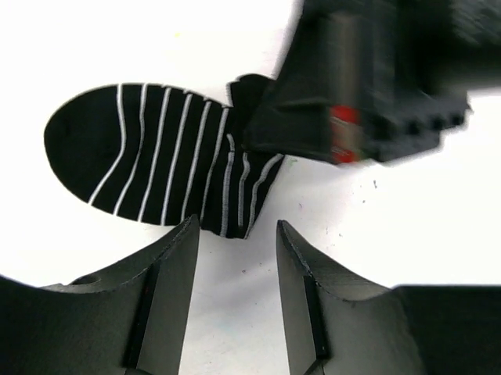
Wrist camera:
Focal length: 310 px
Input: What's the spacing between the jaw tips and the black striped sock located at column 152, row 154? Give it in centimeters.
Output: 7.1 cm
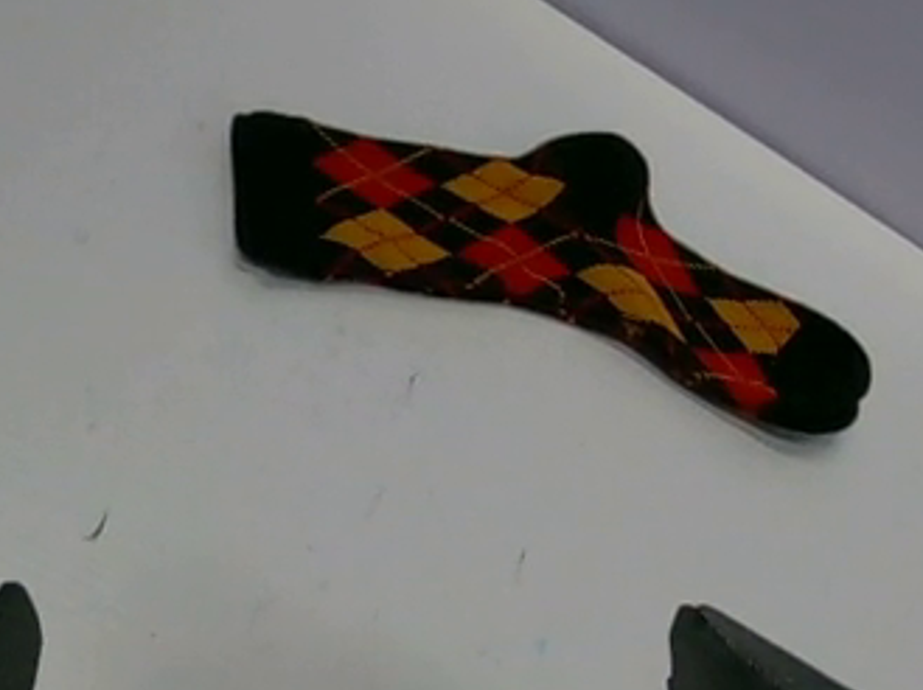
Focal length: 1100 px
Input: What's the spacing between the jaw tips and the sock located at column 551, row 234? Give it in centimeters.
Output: 38.8 cm
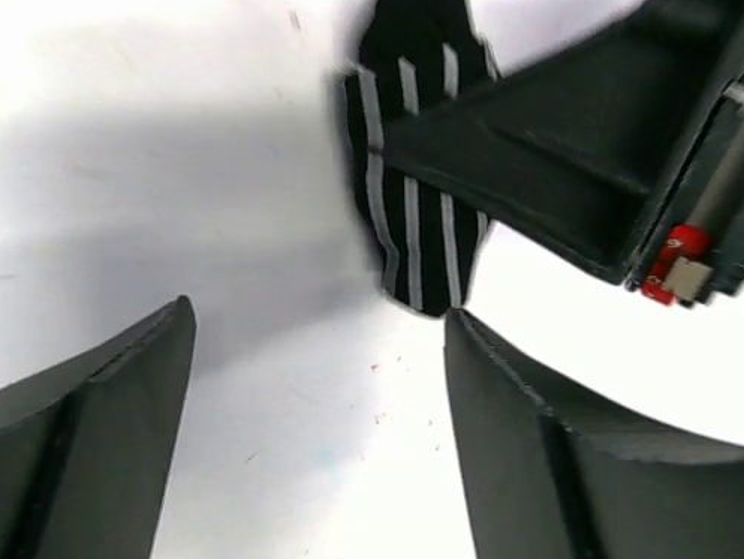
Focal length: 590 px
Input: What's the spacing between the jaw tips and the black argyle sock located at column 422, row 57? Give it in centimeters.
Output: 9.1 cm
